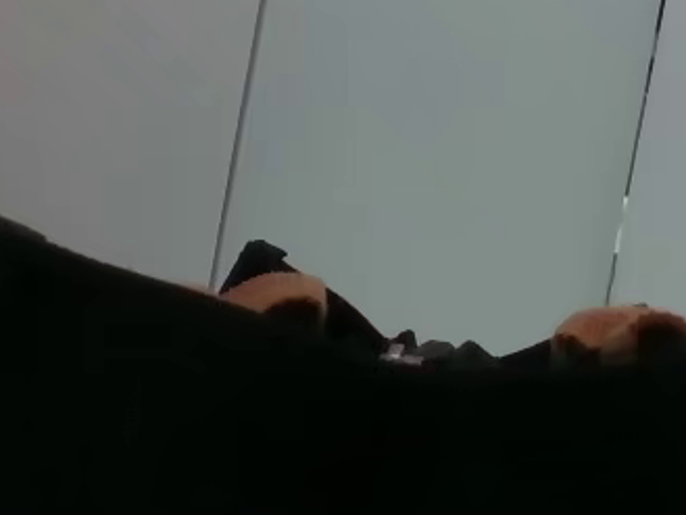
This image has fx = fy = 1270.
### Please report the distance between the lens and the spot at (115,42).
~20.9 inches.

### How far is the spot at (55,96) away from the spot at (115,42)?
~1.5 inches.

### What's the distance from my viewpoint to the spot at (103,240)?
~21.5 inches.

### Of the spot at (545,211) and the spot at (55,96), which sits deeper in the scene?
The spot at (545,211).

